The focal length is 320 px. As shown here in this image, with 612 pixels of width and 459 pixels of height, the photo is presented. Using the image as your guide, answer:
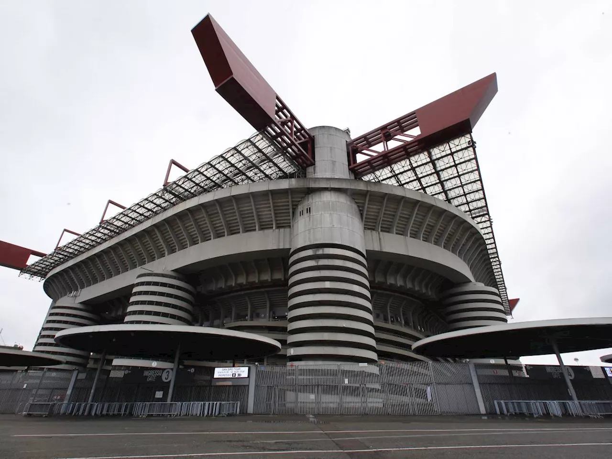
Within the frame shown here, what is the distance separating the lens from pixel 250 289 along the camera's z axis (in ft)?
120

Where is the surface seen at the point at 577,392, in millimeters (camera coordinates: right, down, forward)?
(15655, 9421, 18531)

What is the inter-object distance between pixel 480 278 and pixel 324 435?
149 feet

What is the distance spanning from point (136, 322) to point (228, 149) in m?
19.4

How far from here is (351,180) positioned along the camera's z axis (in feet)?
101

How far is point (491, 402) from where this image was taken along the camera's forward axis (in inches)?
699

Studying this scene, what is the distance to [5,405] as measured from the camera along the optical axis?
22609 millimetres

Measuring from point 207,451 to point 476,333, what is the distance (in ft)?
50.1

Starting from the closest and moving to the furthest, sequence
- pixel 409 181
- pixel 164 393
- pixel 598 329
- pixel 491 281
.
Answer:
1. pixel 598 329
2. pixel 164 393
3. pixel 409 181
4. pixel 491 281

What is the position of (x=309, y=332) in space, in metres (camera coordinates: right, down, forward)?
(0.24, 7.97, 24.97)

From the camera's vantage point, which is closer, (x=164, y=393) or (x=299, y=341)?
(x=164, y=393)

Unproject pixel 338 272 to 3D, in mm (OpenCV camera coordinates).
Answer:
(2697, 3616, 26844)

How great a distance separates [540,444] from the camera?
330 inches

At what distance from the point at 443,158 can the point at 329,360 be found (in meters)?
22.3

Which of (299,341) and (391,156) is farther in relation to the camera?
(391,156)

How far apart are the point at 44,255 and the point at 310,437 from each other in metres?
69.9

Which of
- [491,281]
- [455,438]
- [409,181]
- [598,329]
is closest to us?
[455,438]

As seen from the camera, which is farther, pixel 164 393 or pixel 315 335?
pixel 315 335

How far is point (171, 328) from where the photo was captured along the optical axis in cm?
1652

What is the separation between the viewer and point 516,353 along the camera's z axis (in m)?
24.6

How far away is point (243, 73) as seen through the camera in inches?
948

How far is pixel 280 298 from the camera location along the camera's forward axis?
120 ft

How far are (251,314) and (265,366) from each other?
60.5ft
